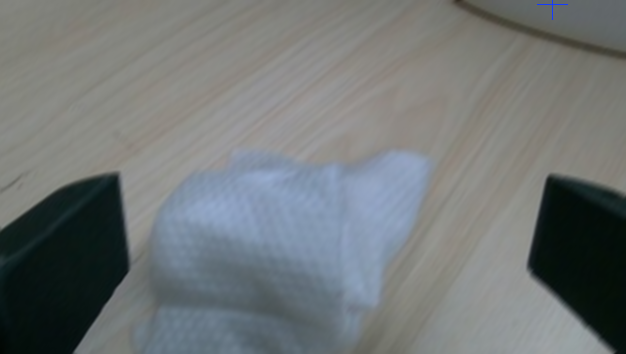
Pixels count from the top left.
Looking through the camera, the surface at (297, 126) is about 7.5 inches away.
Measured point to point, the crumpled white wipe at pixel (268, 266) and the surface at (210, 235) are 0.8 inches apart.
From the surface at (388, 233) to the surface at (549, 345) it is 2.6 inches.
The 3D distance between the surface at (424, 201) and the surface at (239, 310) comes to 3.4 inches.
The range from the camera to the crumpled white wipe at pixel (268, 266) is 4.8 inches.
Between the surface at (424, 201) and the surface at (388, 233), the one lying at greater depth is the surface at (424, 201).
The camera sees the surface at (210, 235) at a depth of 5.0 inches.
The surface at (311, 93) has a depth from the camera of 7.9 inches.
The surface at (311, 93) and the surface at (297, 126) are 0.9 inches apart.
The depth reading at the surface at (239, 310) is 5.2 inches.
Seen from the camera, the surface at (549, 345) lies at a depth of 5.8 inches.
